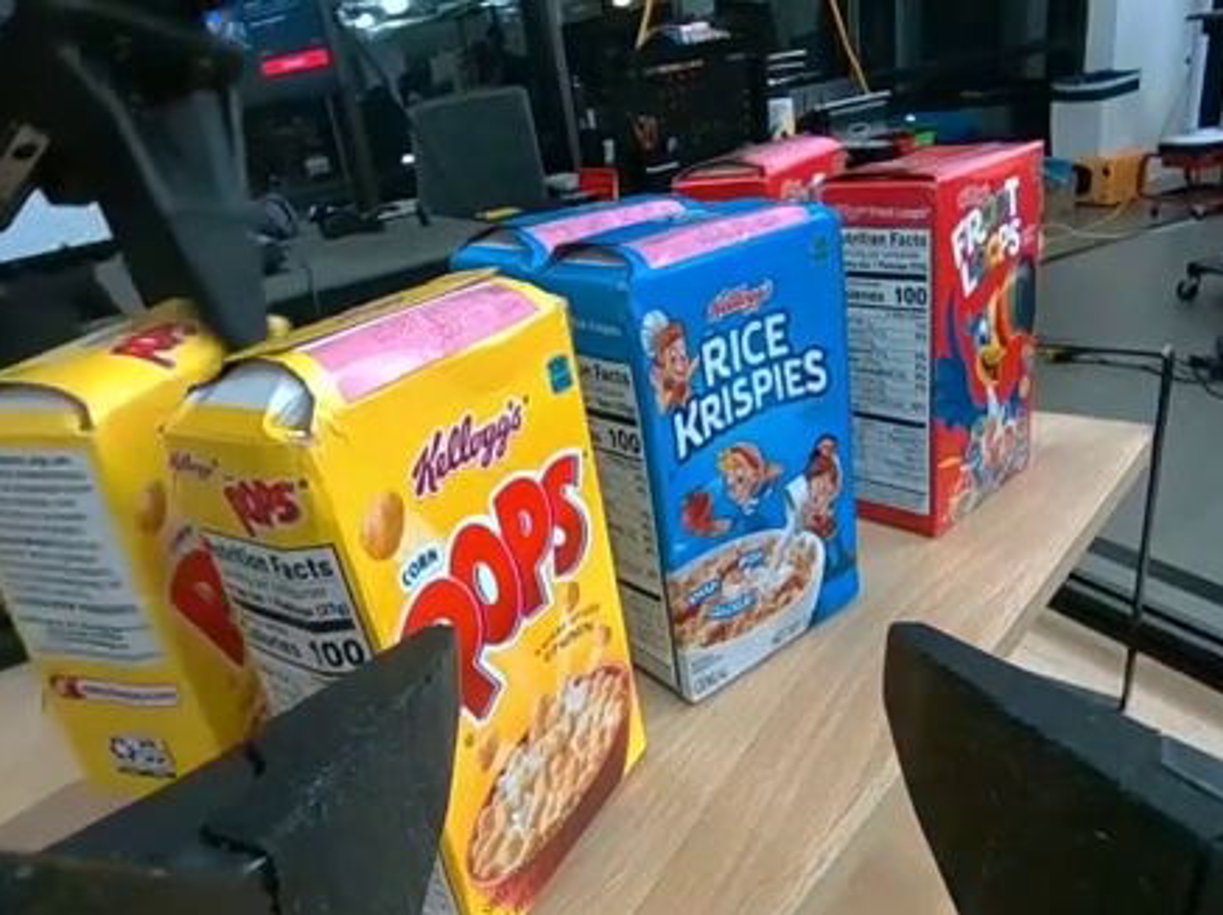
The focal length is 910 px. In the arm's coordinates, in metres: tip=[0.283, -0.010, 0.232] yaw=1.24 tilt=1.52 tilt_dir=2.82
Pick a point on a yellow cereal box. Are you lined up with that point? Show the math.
Yellow cereal box: pixel (384, 465)
Going straight down, the gripper lands: below the picture
Gap right in the picture ≈ -0.050 m
Gap up in the picture ≈ 0.065 m
Picture right, in the arm's axes = (cos(yaw), sin(yaw)) = (cos(1.24), sin(1.24)) = (0.325, 0.946)
Picture up, in the arm's axes = (-sin(yaw), cos(yaw)) = (-0.946, 0.325)
Move = gap right × picture right + gap up × picture up = -0.050 × (0.325, 0.946) + 0.065 × (-0.946, 0.325) = (-0.078, -0.026) m
New position = tip + move = (0.283, -0.010) + (-0.078, -0.026) = (0.205, -0.036) m
Length of the move = √((-0.078)² + (-0.026)²) = 0.082 m
Lined up (within 0.02 m)? 0.082 ≥ 0.02, so no
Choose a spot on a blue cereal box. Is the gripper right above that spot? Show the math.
Blue cereal box: pixel (706, 303)
Going straight down, the gripper lands: below the picture
Gap right in the picture ≈ 0.019 m
Gap up in the picture ≈ 0.154 m
Picture right, in the arm's axes = (cos(yaw), sin(yaw)) = (cos(1.24), sin(1.24)) = (0.325, 0.946)
Picture up, in the arm's axes = (-sin(yaw), cos(yaw)) = (-0.946, 0.325)
Move = gap right × picture right + gap up × picture up = 0.019 × (0.325, 0.946) + 0.154 × (-0.946, 0.325) = (-0.140, 0.068) m
New position = tip + move = (0.283, -0.010) + (-0.140, 0.068) = (0.143, 0.058) m
Length of the move = √((-0.140)² + 0.068²) = 0.156 m
Lined up (within 0.02 m)? 0.156 ≥ 0.02, so no
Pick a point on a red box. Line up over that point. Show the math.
Red box: pixel (936, 208)
Going straight down, the gripper lands: below the picture
Gap right in the picture ≈ 0.105 m
Gap up in the picture ≈ 0.224 m
Picture right, in the arm's axes = (cos(yaw), sin(yaw)) = (cos(1.24), sin(1.24)) = (0.325, 0.946)
Picture up, in the arm's axes = (-sin(yaw), cos(yaw)) = (-0.946, 0.325)
Move = gap right × picture right + gap up × picture up = 0.105 × (0.325, 0.946) + 0.224 × (-0.946, 0.325) = (-0.178, 0.172) m
New position = tip + move = (0.283, -0.010) + (-0.178, 0.172) = (0.105, 0.162) m
Length of the move = √((-0.178)² + 0.172²) = 0.248 m
Lined up to begin with (within 0.02 m)? 0.248 ≥ 0.02, so no
